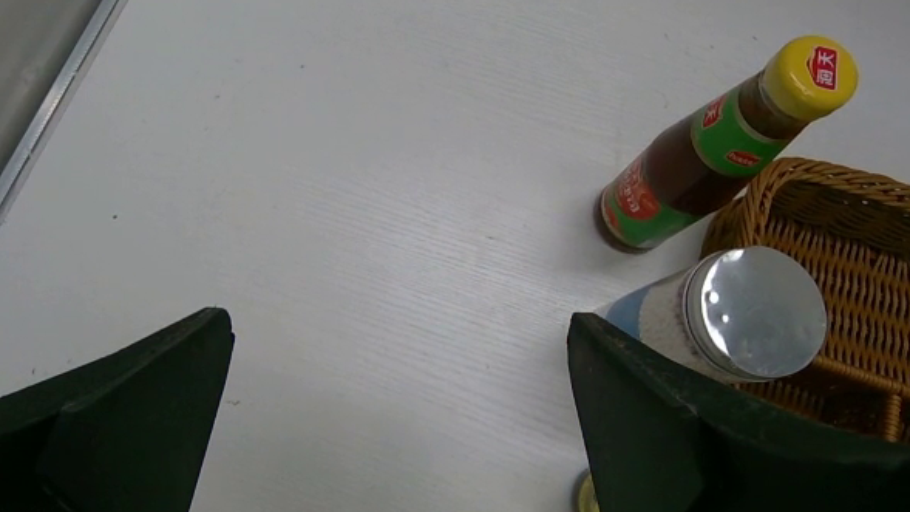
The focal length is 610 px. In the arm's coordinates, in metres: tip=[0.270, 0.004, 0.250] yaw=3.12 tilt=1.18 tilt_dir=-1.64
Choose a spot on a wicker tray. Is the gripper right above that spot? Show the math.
Wicker tray: at (850, 223)
Spot straight below the gripper: (369, 393)
Offset right in the picture ~ 0.318 m
Offset up in the picture ~ 0.111 m
Picture right, in the arm's axes = (cos(yaw), sin(yaw)) = (cos(3.12), sin(3.12)) = (-1.000, 0.022)
Picture up, in the arm's axes = (-sin(yaw), cos(yaw)) = (-0.022, -1.000)
Move = offset right * picture right + offset up * picture up = 0.318 * (-1.000, 0.022) + 0.111 * (-0.022, -1.000) = (-0.320, -0.104) m
Goal = tip + move = (0.270, 0.004) + (-0.320, -0.104) = (-0.050, -0.100) m
Distance to move = sqrt((-0.320)**2 + (-0.104)**2) = 0.336 m
Lined up (within 0.02 m)? 0.336 >= 0.02, so no
